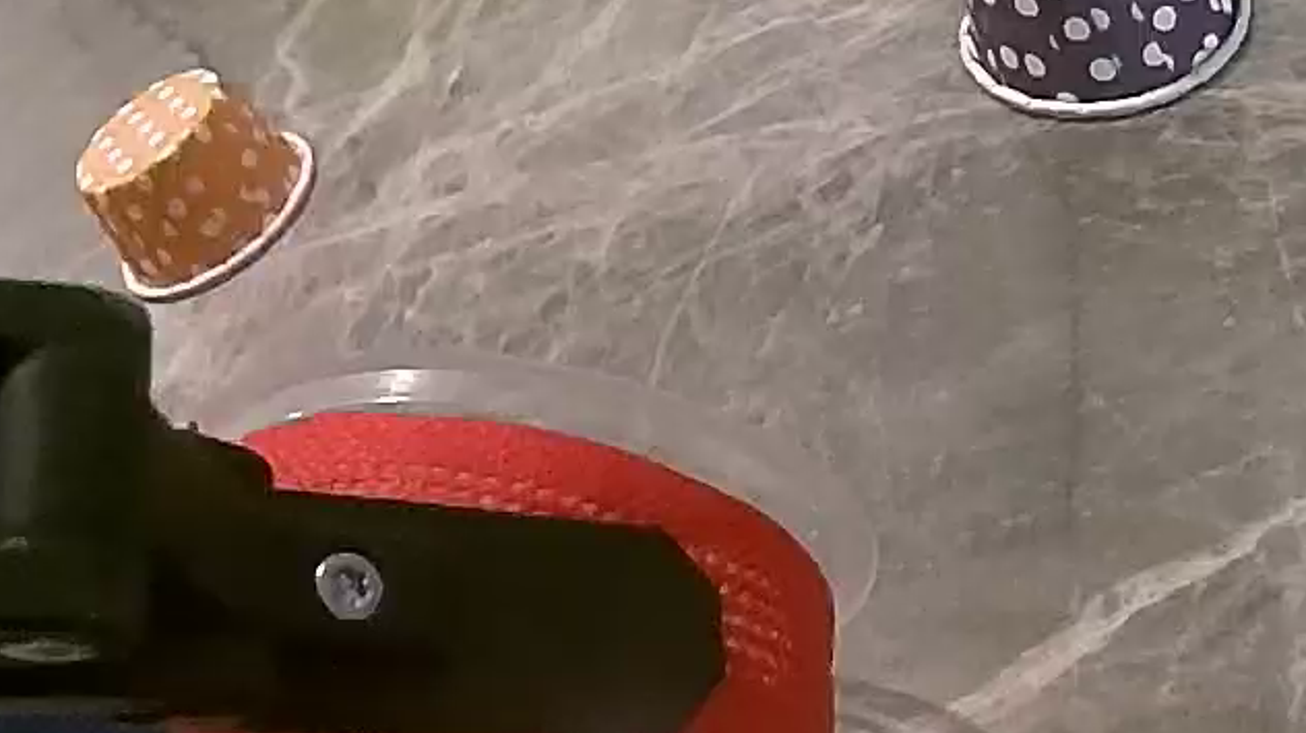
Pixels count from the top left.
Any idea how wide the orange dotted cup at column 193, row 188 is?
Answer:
40 mm
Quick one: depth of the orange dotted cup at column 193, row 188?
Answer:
293 mm
